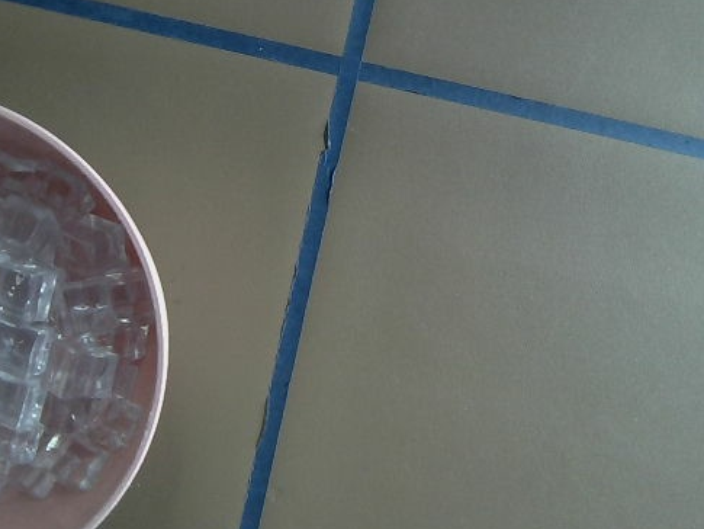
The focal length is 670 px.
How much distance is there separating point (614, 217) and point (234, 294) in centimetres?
20.8

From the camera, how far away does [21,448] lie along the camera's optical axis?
0.302 meters

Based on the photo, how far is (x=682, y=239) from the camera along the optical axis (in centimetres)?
36.7

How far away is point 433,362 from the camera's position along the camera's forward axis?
1.190 feet

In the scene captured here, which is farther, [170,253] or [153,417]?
[170,253]

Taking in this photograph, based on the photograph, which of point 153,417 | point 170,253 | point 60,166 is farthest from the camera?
point 170,253

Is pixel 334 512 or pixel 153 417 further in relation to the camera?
pixel 334 512

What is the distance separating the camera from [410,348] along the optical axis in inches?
14.24

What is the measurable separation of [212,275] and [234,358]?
46 mm

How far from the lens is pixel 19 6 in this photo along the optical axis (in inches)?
13.61

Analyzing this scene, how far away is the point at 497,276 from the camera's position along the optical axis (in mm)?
363

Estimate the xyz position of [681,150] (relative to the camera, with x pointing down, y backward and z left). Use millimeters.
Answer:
(-61, -366, -177)

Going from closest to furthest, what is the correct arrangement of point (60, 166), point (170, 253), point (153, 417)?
point (153, 417), point (60, 166), point (170, 253)

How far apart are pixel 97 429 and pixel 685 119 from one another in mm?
338

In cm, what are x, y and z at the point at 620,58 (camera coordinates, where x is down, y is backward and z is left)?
(-10.9, -36.2, -14.3)

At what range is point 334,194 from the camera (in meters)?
0.357

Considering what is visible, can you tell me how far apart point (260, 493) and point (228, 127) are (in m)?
0.197

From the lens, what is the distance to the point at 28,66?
0.347 meters

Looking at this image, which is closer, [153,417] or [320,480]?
[153,417]

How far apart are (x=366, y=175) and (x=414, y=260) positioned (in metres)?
0.052

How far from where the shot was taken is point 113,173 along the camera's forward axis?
35.1 cm

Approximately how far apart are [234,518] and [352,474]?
68mm

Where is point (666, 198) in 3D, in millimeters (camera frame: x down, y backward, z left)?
(-35, -366, -169)
